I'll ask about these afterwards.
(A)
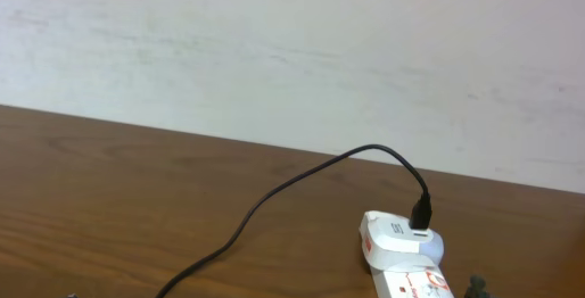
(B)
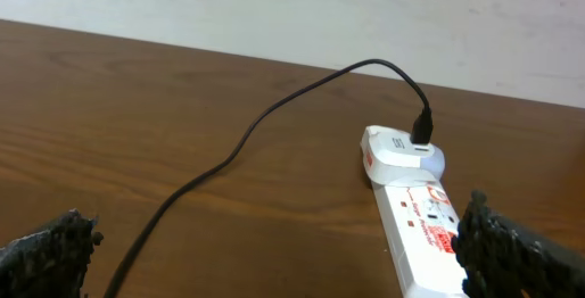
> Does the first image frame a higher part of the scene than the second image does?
yes
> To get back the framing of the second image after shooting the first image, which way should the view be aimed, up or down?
down
